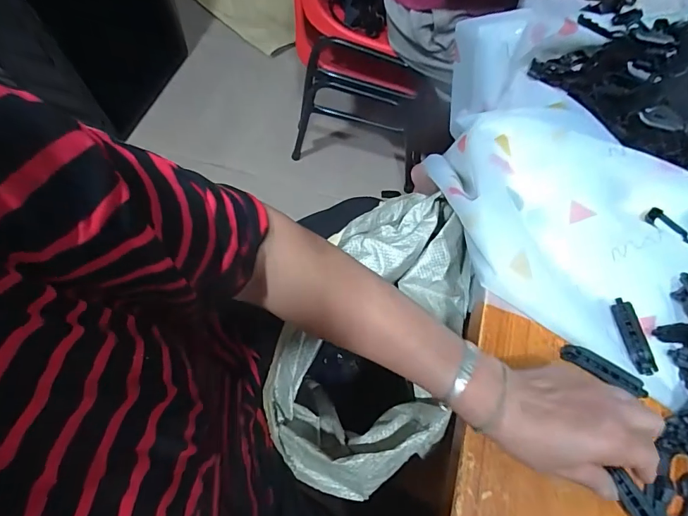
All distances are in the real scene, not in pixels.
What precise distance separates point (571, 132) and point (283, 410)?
0.46 meters

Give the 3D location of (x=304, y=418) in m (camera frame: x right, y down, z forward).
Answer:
(-0.049, 0.198, 0.499)

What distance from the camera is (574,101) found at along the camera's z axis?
19.97 inches

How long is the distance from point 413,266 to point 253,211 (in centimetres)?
30.4

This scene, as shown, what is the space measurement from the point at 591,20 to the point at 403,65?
350 millimetres

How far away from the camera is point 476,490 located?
350 millimetres

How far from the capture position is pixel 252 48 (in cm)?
135.2

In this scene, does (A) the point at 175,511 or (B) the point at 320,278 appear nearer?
(A) the point at 175,511

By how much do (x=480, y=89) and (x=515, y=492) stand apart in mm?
471

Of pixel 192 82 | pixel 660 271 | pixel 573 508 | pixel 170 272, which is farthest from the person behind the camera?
pixel 192 82

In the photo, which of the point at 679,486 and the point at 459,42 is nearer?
the point at 679,486

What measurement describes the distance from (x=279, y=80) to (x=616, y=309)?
133.1cm

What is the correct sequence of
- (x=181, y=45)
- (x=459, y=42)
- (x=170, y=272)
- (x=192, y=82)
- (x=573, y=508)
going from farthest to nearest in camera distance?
(x=192, y=82)
(x=181, y=45)
(x=459, y=42)
(x=573, y=508)
(x=170, y=272)

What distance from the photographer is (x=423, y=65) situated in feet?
2.58

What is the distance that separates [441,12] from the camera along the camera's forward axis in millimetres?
681

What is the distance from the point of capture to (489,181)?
1.507 feet

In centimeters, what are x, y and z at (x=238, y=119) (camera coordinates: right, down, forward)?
(-41.6, -54.6, 158.9)

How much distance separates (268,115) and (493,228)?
131.3 cm

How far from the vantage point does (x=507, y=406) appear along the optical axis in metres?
0.31

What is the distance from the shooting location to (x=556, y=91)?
0.53 m

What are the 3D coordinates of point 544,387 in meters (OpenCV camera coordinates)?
(0.156, 0.100, 0.318)

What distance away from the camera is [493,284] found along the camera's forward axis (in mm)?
427

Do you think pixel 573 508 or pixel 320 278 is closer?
pixel 320 278
